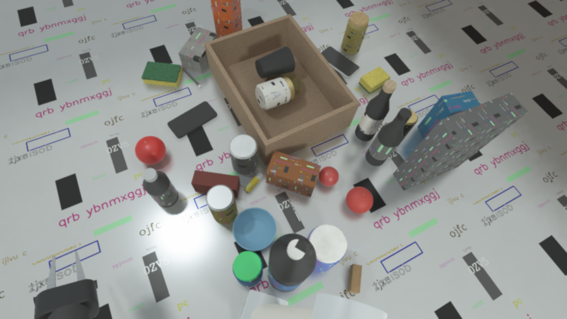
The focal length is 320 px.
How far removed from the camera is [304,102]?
103.2cm

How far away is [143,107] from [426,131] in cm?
87.5

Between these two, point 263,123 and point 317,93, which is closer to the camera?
point 263,123

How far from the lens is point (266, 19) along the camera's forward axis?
1.199 metres

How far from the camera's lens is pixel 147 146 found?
85.1cm

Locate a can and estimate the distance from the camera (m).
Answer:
(243, 154), 0.816 m

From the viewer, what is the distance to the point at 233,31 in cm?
108.8

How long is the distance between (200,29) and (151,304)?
837mm

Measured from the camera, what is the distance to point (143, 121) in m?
0.971

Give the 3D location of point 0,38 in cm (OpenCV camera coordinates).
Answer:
(-96.2, -41.2, 108.5)

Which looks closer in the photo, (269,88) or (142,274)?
(142,274)

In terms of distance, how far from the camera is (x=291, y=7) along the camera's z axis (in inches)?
48.63

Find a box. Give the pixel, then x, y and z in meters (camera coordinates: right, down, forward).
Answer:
[458,140], at (0.362, -0.040, 0.661)

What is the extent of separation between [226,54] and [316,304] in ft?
2.829

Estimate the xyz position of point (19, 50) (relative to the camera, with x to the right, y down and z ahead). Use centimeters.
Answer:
(-88.0, -36.5, 106.6)

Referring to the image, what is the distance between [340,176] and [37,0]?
1267mm

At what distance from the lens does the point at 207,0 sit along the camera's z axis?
4.027 ft

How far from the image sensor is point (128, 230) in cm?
82.3

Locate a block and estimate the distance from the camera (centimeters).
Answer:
[354, 278], 76.8 centimeters

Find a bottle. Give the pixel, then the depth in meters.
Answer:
(290,262), 0.539 meters

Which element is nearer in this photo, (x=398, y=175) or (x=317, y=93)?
(x=398, y=175)
